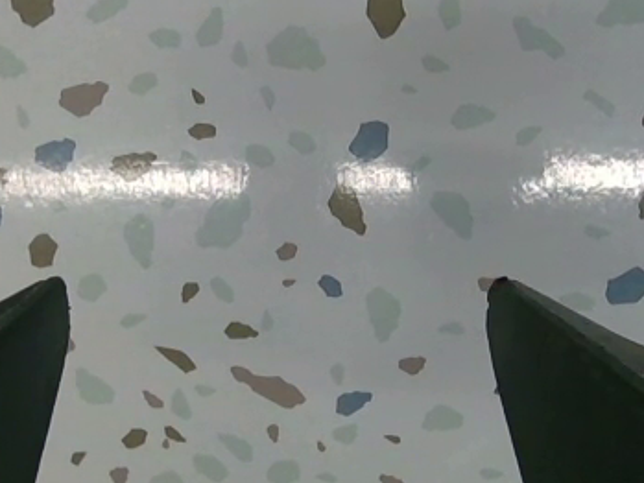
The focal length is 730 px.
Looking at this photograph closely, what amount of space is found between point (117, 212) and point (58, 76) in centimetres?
5.6

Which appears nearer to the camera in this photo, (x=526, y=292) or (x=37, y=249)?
(x=526, y=292)

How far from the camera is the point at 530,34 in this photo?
0.23 m

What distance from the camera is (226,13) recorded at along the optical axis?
242 mm

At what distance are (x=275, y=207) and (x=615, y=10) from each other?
0.13 metres

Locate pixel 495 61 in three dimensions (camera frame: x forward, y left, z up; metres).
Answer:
(0.233, -0.055, 0.058)

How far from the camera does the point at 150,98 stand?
258 mm

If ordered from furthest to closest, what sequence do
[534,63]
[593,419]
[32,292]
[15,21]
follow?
1. [15,21]
2. [534,63]
3. [32,292]
4. [593,419]

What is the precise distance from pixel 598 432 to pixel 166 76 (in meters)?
0.20

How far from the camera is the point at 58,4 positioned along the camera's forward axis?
25.2 cm

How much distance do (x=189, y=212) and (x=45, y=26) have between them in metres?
0.09

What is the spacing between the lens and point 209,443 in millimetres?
307

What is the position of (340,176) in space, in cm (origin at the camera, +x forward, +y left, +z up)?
(25.6, -0.6, 2.3)

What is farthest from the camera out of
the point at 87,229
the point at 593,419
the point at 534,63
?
the point at 87,229

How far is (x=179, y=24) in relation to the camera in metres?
0.25

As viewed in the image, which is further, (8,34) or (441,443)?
(441,443)

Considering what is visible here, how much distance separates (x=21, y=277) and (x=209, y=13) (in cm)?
13.7

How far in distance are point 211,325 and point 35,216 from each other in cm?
8.2

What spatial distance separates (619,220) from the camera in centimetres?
24.4

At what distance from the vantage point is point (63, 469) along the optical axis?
1.073 ft

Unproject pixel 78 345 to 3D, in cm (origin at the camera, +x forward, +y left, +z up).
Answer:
(30.2, 10.3, -4.4)

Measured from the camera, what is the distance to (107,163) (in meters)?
0.27

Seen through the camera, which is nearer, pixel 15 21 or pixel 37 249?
pixel 15 21
